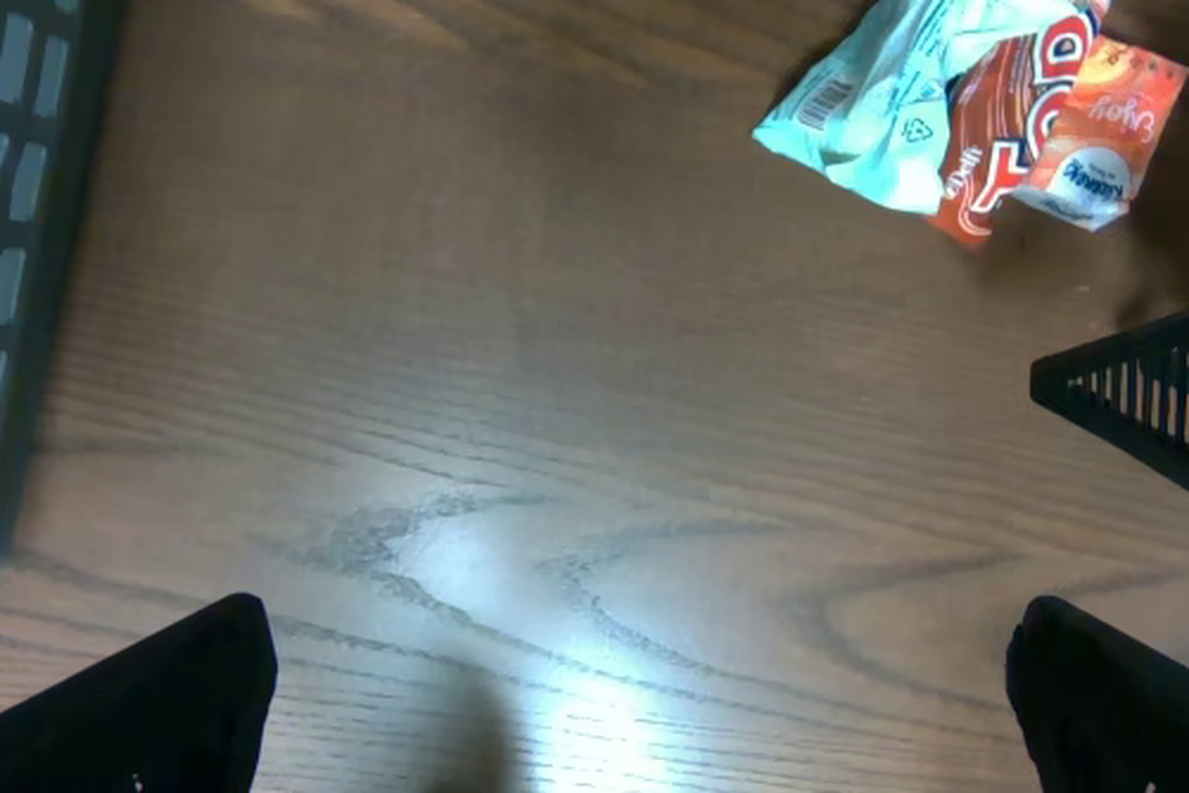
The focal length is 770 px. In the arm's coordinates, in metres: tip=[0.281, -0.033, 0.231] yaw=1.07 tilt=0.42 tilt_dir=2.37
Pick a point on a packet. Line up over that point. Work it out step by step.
Packet: pixel (1100, 148)
Where the gripper would land: (571, 415)
Offset right in the picture ≈ 0.212 m
Offset up in the picture ≈ 0.114 m
Picture right, in the arm's axes = (cos(yaw), sin(yaw)) = (cos(1.07), sin(1.07)) = (0.480, 0.877)
Picture up, in the arm's axes = (-sin(yaw), cos(yaw)) = (-0.877, 0.480)
Move = offset right × picture right + offset up × picture up = 0.212 × (0.480, 0.877) + 0.114 × (-0.877, 0.480) = (0.002, 0.241) m
Goal = tip + move = (0.281, -0.033) + (0.002, 0.241) = (0.283, 0.208) m
Length of the move = √(0.002² + 0.241²) = 0.241 m
Lined up already (within 0.02 m)? 0.241 ≥ 0.02, so no
